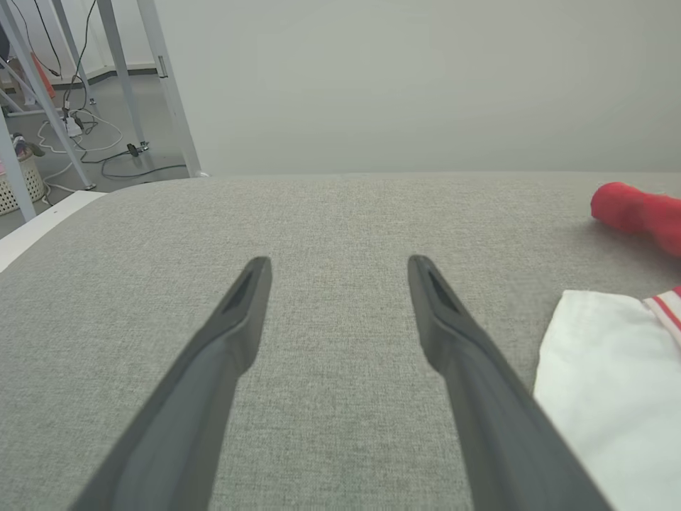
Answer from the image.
Estimate the camera's range to the point at 421,402. (in cm) No need to be exact. Answer: 18
Tell me: the point at 665,379 or the point at 223,376, which is nearer the camera? Answer: point at 223,376
From where this photo was taken, how far away is the point at 491,204? (in cm) No need to be exact. Answer: 32
Which sits further from the lens, the point at 150,228 or the point at 268,373? Answer: point at 150,228
